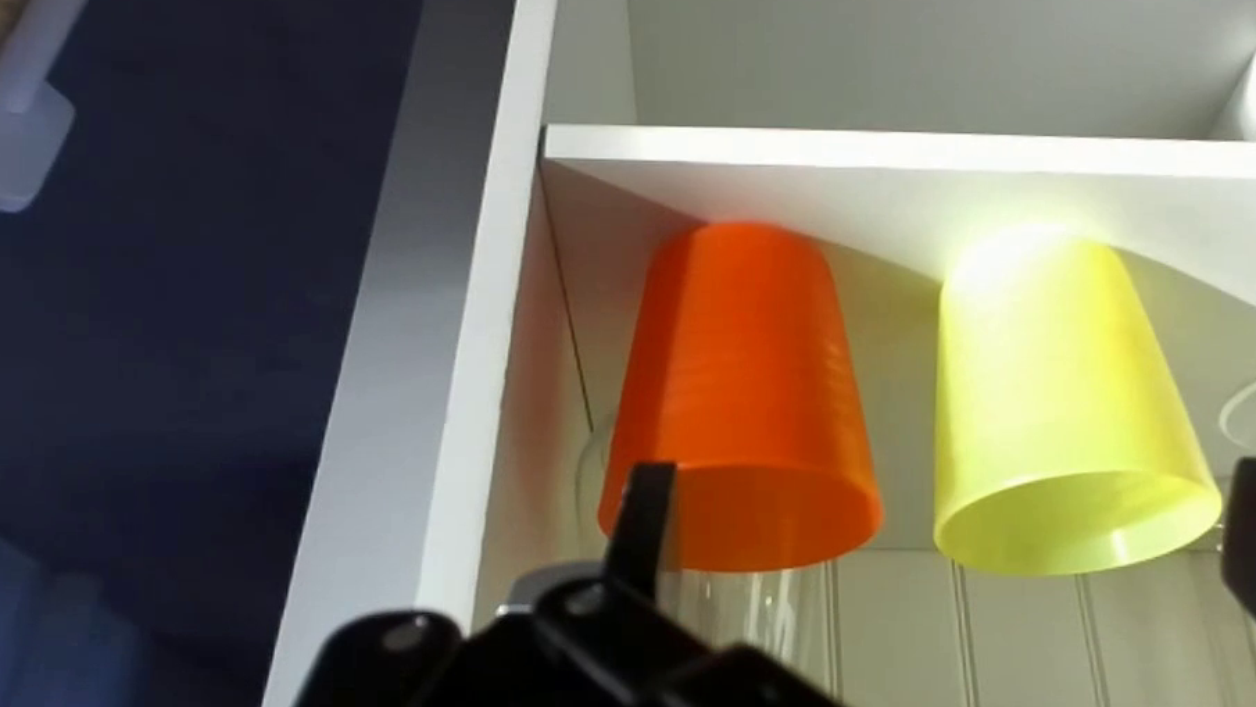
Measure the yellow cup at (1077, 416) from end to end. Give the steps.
Physical size ≈ 9.9 cm
Edges: (1076, 574), (1080, 237)
Apparent size = sqrt((1080 - 1076)^2 + (574 - 237)^2) = 337 px
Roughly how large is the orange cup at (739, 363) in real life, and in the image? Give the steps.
Physical size ≈ 10.0 cm
Edges: (739, 224), (739, 571)
Apparent size = 571 - 224 = 347 px
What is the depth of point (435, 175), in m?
0.662
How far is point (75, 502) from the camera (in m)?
3.027
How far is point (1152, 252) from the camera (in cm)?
31.2
